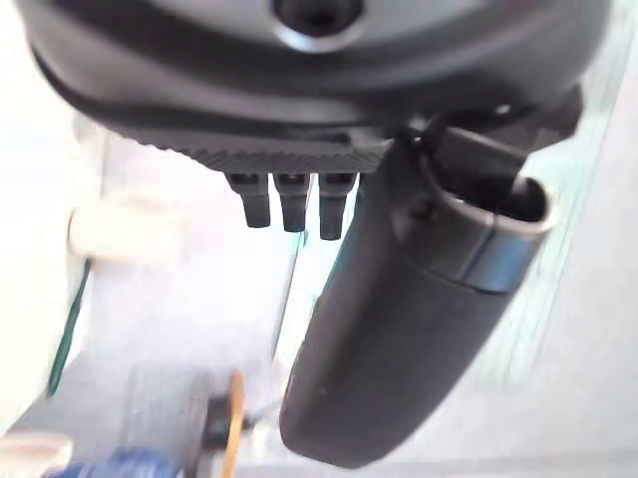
Is the surface at [303, 391] out past 190mm from the camera? Answer in JSON. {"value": false}
Which is the more faraway one, the surface at [70, 113] or the surface at [574, 358]? Answer in JSON. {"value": "surface at [574, 358]"}
Is the surface at [336, 102] in front of the surface at [327, 307], as seen from the camera? Answer in JSON. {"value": true}
